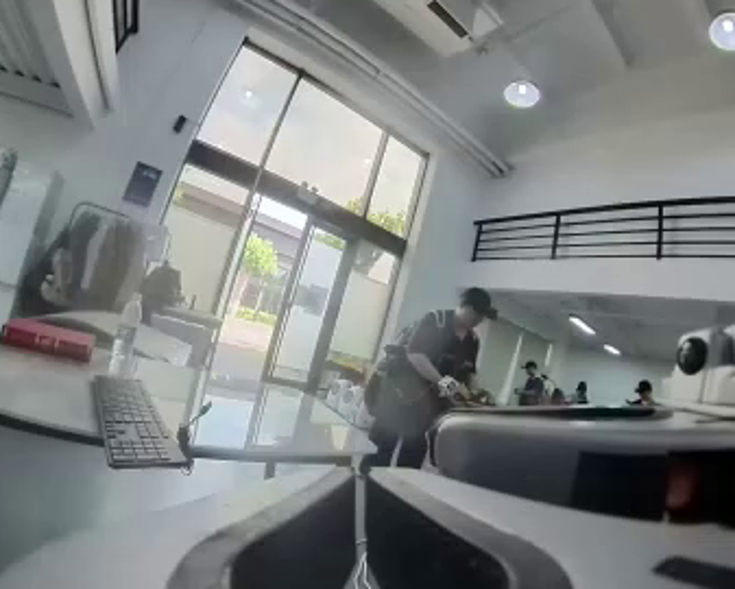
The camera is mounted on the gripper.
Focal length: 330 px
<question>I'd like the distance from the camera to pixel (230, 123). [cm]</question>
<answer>390.7 cm.</answer>
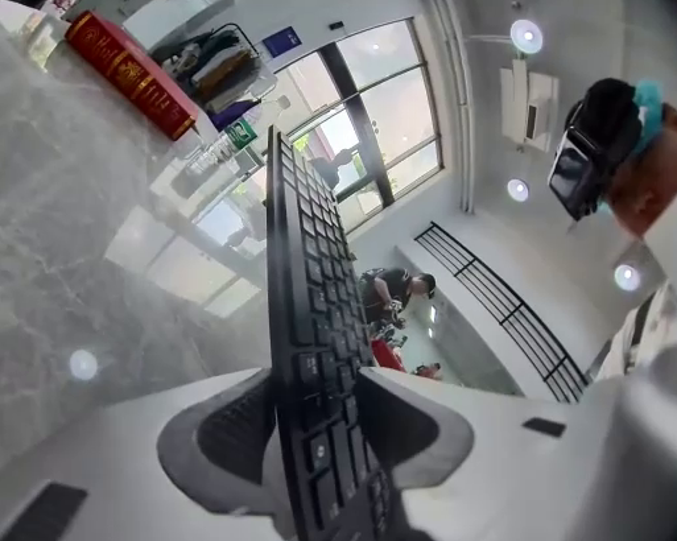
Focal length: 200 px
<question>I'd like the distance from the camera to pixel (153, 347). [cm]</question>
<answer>7.6 cm.</answer>
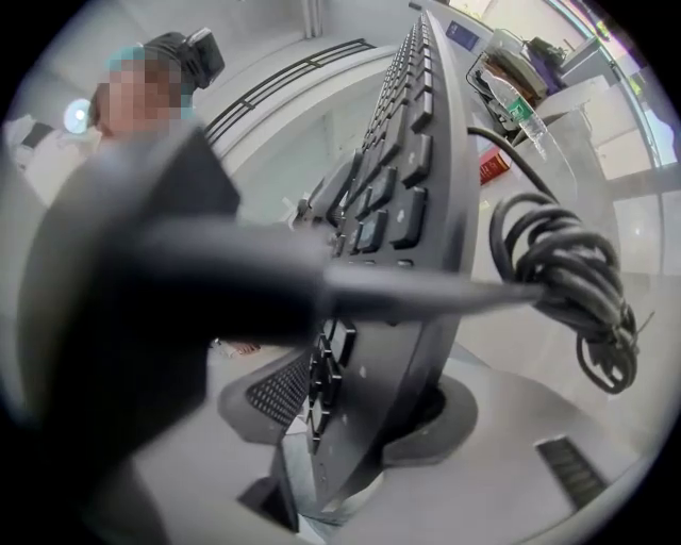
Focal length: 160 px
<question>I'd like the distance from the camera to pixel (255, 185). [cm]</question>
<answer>225.3 cm.</answer>
